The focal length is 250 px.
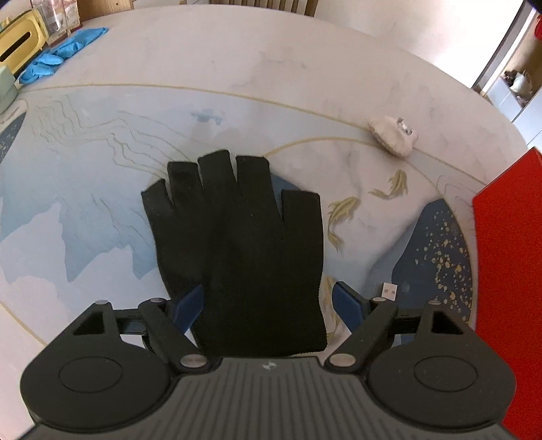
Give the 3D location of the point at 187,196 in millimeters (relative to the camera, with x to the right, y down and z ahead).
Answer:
(-61, -22, 183)

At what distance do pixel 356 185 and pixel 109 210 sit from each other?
0.695 feet

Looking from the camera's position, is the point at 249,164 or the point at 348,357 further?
the point at 249,164

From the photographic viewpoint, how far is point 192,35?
299 mm

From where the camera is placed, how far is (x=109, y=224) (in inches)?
6.95

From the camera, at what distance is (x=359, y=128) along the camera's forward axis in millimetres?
239

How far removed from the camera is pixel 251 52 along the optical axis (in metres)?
0.281

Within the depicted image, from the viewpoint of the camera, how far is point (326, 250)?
184mm

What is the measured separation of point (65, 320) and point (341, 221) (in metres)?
0.238

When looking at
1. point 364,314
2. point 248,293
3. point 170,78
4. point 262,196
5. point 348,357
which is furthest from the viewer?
point 170,78

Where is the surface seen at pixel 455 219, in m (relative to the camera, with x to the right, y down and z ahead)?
(0.190, -0.006, 0.207)

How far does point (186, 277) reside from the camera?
6.34 inches

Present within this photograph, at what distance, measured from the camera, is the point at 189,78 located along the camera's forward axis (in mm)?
251

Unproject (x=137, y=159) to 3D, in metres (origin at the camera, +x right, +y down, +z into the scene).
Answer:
(-0.119, -0.059, 0.202)

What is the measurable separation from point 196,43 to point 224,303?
34.8 cm

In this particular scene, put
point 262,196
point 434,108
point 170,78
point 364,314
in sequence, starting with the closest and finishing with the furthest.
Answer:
point 364,314
point 262,196
point 170,78
point 434,108

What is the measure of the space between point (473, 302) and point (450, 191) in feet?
0.395

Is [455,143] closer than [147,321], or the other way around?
[147,321]

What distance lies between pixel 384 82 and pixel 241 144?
0.769 ft

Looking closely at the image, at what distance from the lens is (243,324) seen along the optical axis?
152mm

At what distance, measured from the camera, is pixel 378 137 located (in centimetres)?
22.0

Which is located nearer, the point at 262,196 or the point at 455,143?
the point at 262,196

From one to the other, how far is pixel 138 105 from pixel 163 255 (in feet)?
0.588
